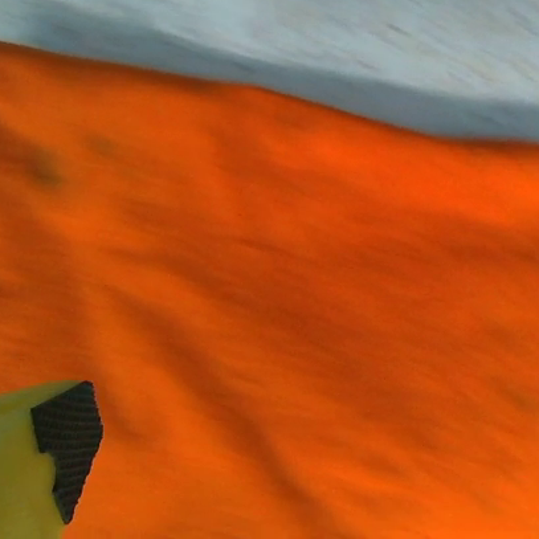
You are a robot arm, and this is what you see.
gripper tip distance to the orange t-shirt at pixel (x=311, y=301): 10.9 cm
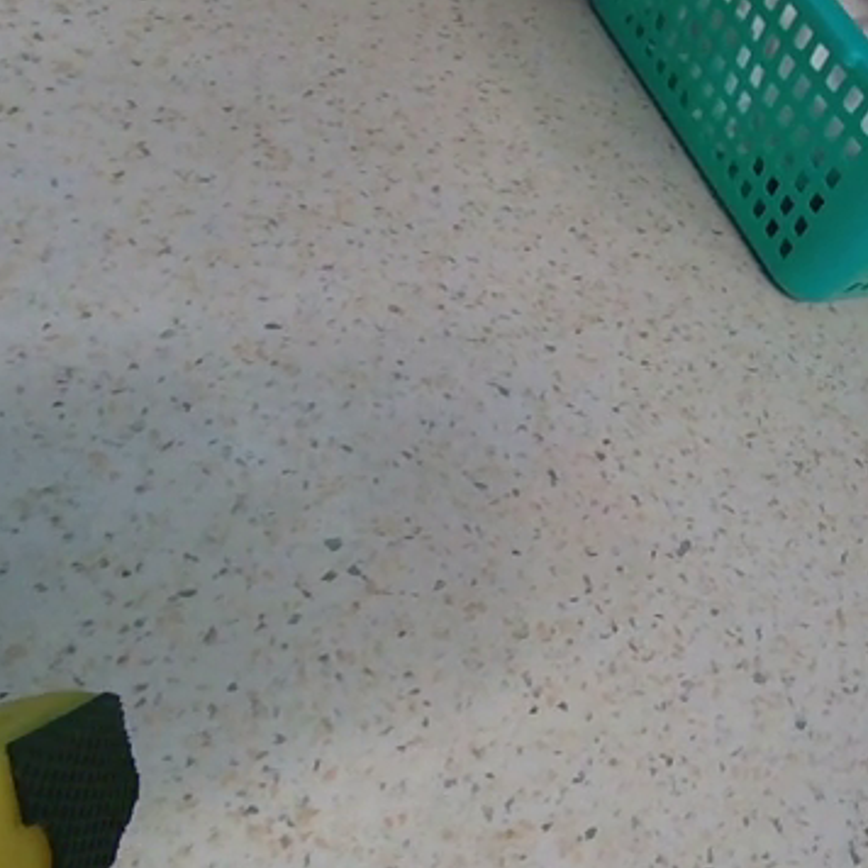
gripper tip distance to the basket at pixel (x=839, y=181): 29.0 cm
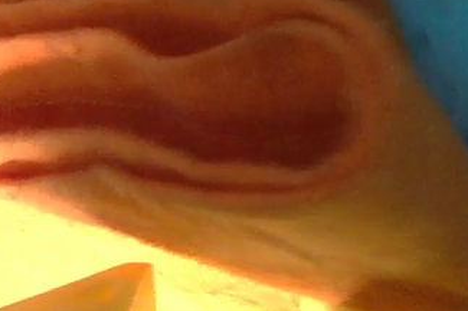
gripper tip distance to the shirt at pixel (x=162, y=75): 3.9 cm
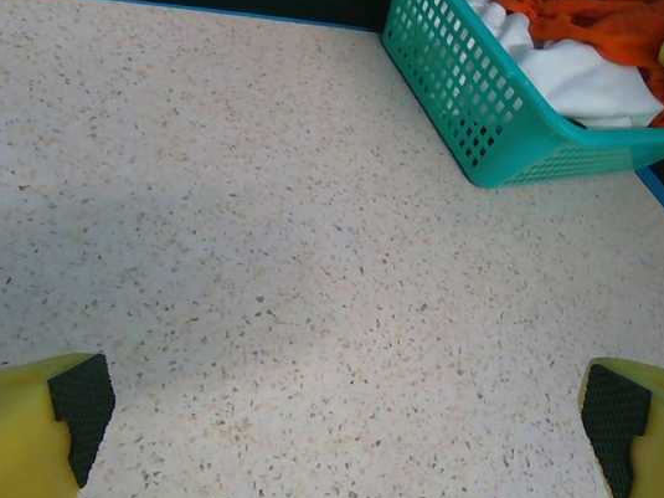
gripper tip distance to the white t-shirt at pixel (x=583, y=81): 37.5 cm
